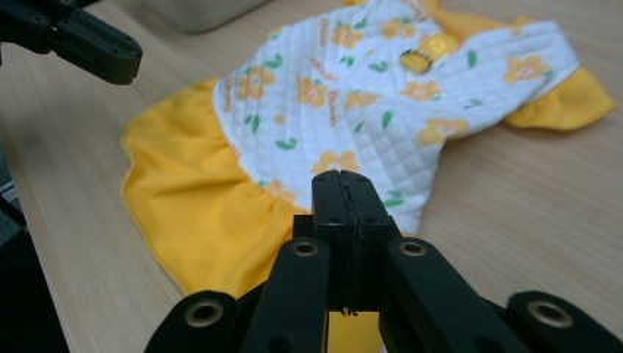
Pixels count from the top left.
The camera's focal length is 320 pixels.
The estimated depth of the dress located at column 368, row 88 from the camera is 0.236 meters.
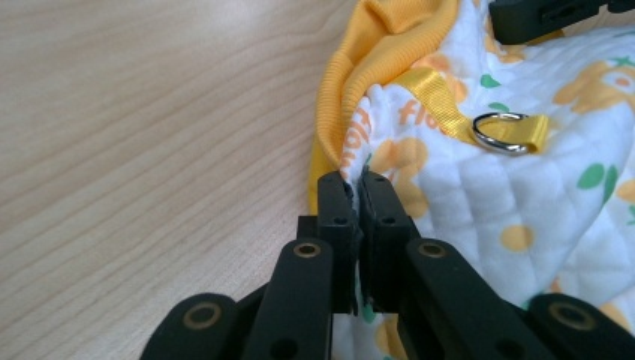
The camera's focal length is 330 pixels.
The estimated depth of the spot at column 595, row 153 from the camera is 0.081 meters.
